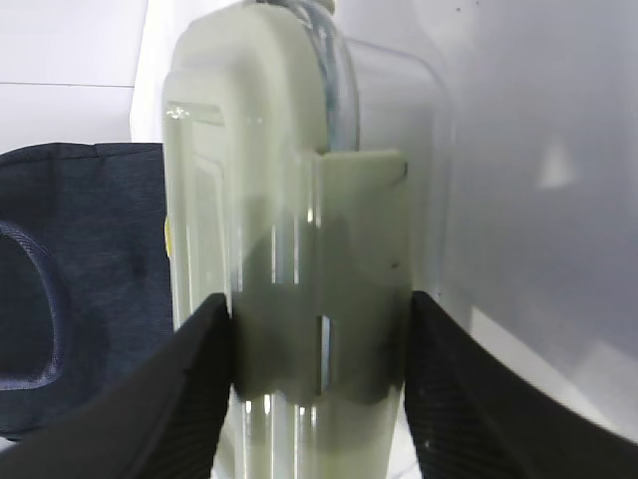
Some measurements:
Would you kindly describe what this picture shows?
A dark two-fingered gripper is at a pale green box-like container, with a black fabric item to the left and a plain whitish surface to the right.

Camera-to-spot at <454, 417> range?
3.2 inches

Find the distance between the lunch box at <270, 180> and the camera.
3.8 inches

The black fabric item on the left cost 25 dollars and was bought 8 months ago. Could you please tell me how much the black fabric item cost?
25 dollars

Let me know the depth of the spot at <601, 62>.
3.6 inches

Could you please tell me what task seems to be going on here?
The gripper seems to be handling a pale green box-like container.

